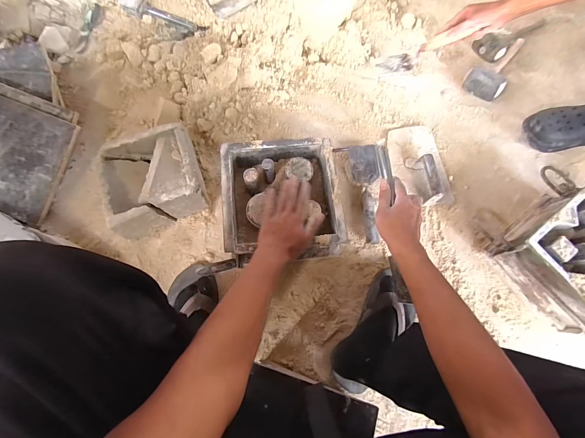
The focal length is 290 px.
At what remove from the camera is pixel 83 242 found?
675 millimetres

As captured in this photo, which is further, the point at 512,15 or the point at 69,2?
the point at 69,2

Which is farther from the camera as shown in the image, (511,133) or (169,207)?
(511,133)

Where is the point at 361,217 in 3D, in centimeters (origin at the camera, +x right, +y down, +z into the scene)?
(16.6, -0.5, 70.2)

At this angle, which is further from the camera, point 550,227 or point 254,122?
point 254,122

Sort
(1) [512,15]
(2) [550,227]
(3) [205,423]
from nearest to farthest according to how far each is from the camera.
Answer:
(3) [205,423] → (2) [550,227] → (1) [512,15]

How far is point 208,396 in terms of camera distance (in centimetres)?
25.0

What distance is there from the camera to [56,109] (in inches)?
25.78

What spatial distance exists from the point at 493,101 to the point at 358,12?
0.482 meters

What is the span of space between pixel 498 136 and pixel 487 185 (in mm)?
156

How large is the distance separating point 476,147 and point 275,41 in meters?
0.617

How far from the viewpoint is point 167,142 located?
655 millimetres

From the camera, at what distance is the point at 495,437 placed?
0.892ft

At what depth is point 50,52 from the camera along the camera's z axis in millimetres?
797

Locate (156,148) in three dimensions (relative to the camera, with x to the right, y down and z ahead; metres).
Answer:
(-0.309, -0.161, 0.647)

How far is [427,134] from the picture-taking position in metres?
0.767

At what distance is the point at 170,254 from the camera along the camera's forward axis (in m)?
0.662

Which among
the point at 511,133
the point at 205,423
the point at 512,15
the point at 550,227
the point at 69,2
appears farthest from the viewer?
the point at 69,2

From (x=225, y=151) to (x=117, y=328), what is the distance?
42.8cm

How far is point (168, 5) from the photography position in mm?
836

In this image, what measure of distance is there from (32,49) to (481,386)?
1.086 meters

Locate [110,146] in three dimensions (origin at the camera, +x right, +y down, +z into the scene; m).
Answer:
(-0.406, -0.161, 0.634)

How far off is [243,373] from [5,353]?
0.191 metres
